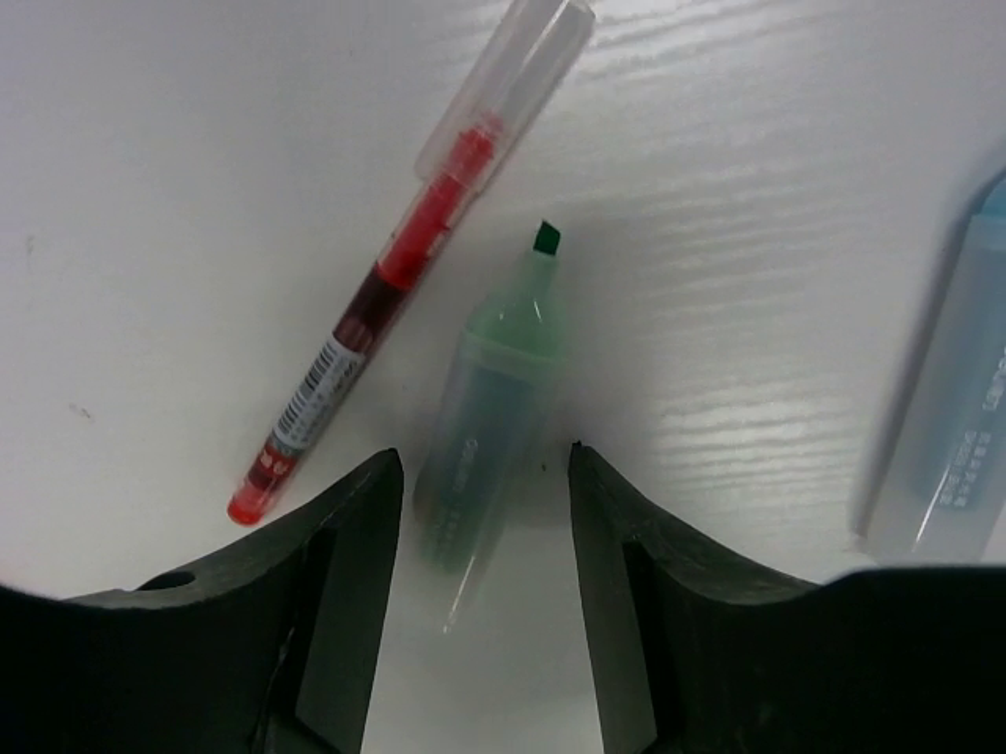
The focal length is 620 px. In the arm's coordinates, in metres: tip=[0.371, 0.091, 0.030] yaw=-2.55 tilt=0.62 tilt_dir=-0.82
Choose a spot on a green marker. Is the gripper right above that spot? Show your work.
Green marker: at (491, 401)
Where the gripper would land: (484, 461)
Offset right in the image ≈ 0.003 m
Offset up in the image ≈ 0.016 m
Image right, in the arm's axes = (cos(yaw), sin(yaw)) = (cos(-2.55), sin(-2.55)) = (-0.830, -0.558)
Image up, in the arm's axes = (-sin(yaw), cos(yaw)) = (0.558, -0.830)
Move = offset right × image right + offset up × image up = 0.003 × (-0.830, -0.558) + 0.016 × (0.558, -0.830) = (0.006, -0.015) m
New position = tip + move = (0.371, 0.091) + (0.006, -0.015) = (0.377, 0.076) m
Length of the move = √(0.006² + (-0.015)²) = 0.016 m
Lined up (within 0.02 m)? 0.016 < 0.02, so yes
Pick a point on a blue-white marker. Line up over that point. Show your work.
Blue-white marker: at (953, 426)
Where the gripper would land: (484, 461)
Offset right in the image ≈ 0.101 m
Offset up in the image ≈ 0.014 m
Image right, in the arm's axes = (cos(yaw), sin(yaw)) = (cos(-2.55), sin(-2.55)) = (-0.830, -0.558)
Image up, in the arm's axes = (-sin(yaw), cos(yaw)) = (0.558, -0.830)
Move = offset right × image right + offset up × image up = 0.101 × (-0.830, -0.558) + 0.014 × (0.558, -0.830) = (-0.076, -0.068) m
New position = tip + move = (0.371, 0.091) + (-0.076, -0.068) = (0.295, 0.023) m
Length of the move = √((-0.076)² + (-0.068)²) = 0.102 m
Already lined up (within 0.02 m)? 0.102 ≥ 0.02, so no
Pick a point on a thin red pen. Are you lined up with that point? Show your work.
Thin red pen: at (401, 267)
Where the gripper would land: (484, 461)
Offset right in the image ≈ -0.016 m
Offset up in the image ≈ 0.047 m
Image right, in the arm's axes = (cos(yaw), sin(yaw)) = (cos(-2.55), sin(-2.55)) = (-0.830, -0.558)
Image up, in the arm's axes = (-sin(yaw), cos(yaw)) = (0.558, -0.830)
Move = offset right × image right + offset up × image up = -0.016 × (-0.830, -0.558) + 0.047 × (0.558, -0.830) = (0.040, -0.030) m
New position = tip + move = (0.371, 0.091) + (0.040, -0.030) = (0.411, 0.061) m
Length of the move = √(0.040² + (-0.030)²) = 0.050 m
Lined up (within 0.02 m)? 0.050 ≥ 0.02, so no
